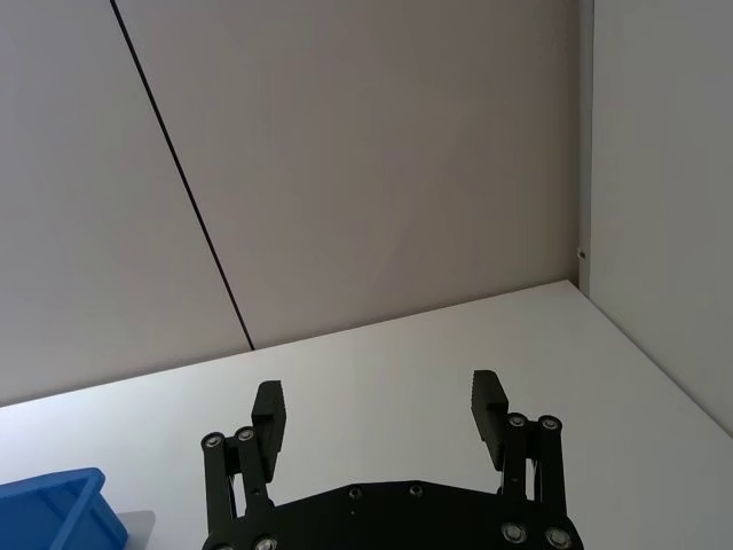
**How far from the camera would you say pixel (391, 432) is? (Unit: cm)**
42.1 cm.

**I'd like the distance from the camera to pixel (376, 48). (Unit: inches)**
17.3 in.

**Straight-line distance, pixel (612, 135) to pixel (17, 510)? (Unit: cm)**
60.3 cm.

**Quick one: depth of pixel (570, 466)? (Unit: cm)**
35.3 cm.

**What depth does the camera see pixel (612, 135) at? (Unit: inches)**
16.4 in.

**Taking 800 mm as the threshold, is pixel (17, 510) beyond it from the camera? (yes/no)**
No.

